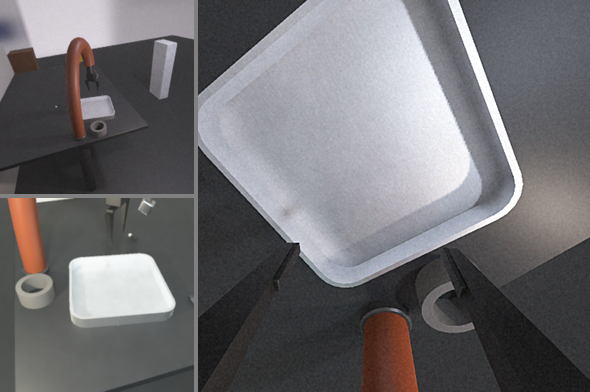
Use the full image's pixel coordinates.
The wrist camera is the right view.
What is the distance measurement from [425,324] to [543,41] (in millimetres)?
435

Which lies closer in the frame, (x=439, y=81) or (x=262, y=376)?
(x=439, y=81)

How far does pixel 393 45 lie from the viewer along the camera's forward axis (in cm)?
21.6

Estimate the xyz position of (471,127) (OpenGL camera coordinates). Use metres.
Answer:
(0.089, 0.081, -0.258)

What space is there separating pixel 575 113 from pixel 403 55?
211mm

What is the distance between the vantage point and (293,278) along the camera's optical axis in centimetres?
32.4

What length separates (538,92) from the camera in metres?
0.254

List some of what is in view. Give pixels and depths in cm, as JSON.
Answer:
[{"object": "tray", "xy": [362, 134], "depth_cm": 24.6}]

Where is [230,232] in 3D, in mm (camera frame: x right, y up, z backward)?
(-241, -54, -281)

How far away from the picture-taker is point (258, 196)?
0.780ft

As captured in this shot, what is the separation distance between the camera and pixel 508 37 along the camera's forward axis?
0.751 feet

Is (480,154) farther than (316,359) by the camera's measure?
No

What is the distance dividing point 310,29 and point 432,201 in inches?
9.30

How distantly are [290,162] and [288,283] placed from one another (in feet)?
0.684

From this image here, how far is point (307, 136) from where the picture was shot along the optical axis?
9.44 inches

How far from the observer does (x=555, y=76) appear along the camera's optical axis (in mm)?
249

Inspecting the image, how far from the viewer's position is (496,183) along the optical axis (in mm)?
289
